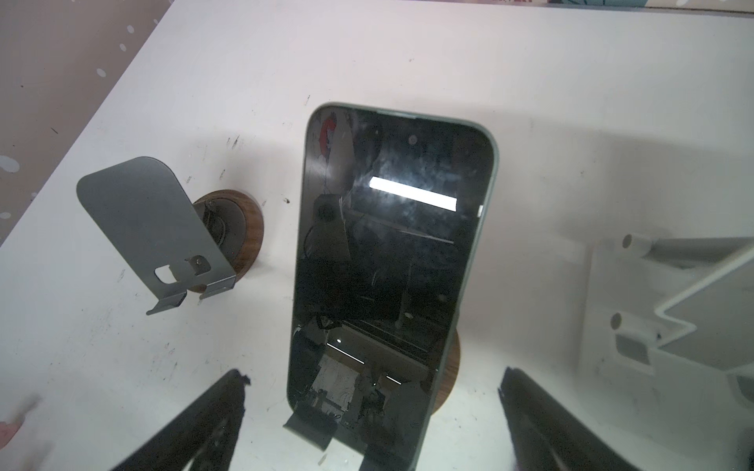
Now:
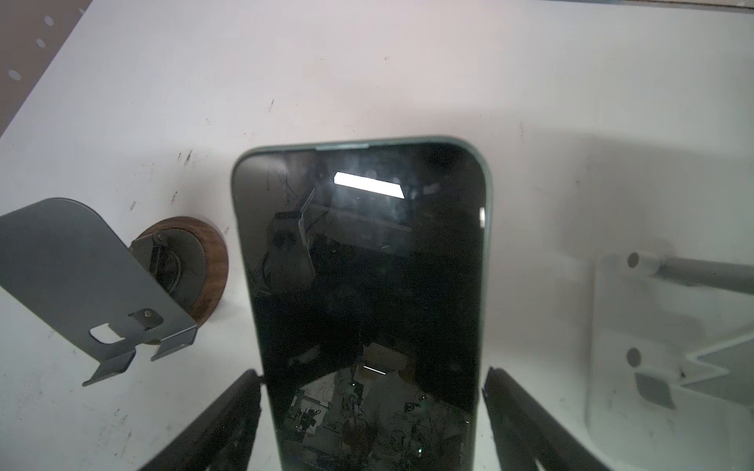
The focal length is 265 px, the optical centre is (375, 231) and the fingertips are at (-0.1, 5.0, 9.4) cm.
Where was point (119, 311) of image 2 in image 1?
[178, 255]
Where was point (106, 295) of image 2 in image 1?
[170, 240]
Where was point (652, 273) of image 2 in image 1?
[644, 254]
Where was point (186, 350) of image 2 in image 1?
[227, 296]
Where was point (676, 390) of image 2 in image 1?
[654, 353]
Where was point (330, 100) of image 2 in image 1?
[358, 96]
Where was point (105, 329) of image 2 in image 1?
[166, 270]
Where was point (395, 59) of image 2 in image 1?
[419, 60]
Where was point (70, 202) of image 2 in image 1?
[153, 160]
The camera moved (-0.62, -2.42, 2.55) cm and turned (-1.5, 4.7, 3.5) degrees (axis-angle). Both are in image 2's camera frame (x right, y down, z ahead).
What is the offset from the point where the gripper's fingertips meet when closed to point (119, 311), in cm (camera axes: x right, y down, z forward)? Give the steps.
Match in image 1: (178, 255)
Lens distortion: small
With the camera's turn undone = (178, 255) rotated by (1.5, -4.7, -3.5) degrees = (144, 263)
Disparity in y = 263 − 311 = -48 px
Pixels from centre = 263 − 231 = 32 px
Depth = (focal length × move down − pixels from centre × move ahead) ÷ disparity = (265 × (-2.42) − 32 × 2.55) ÷ (-48) = (-641.3 − 81.6) ÷ (-48) = -722.9 ÷ (-48) = 15.1 cm
Right of the camera ≈ -14.7 cm
Down from the camera ≈ 4.3 cm
From the fingertips = (right, down, depth) − fingertips = (-14.7, 4.3, 15.1) − (-0.1, 5.0, 9.4) = (-14.6, -0.7, 5.7) cm
Is that point where the fingertips would close? no
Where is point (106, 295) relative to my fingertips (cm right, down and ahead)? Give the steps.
Match in image 1: (170, 240)
Lens distortion: small
With the camera's turn undone = (170, 240) rotated by (1.5, -4.7, -3.5) degrees = (134, 248)
Disparity in y = 248 − 295 = -47 px
Pixels from centre = 248 − 231 = 17 px
Depth = (focal length × move down − pixels from centre × move ahead) ÷ disparity = (265 × (-2.42) − 17 × 2.55) ÷ (-47) = (-641.3 − 43.35) ÷ (-47) = -684.65 ÷ (-47) = 14.6 cm
Right of the camera ≈ -14.9 cm
Down from the camera ≈ 3.3 cm
From the fingertips = (right, down, depth) − fingertips = (-14.9, 3.3, 14.6) − (-0.1, 5.0, 9.4) = (-14.8, -1.7, 5.2) cm
Is that point where the fingertips would close? no
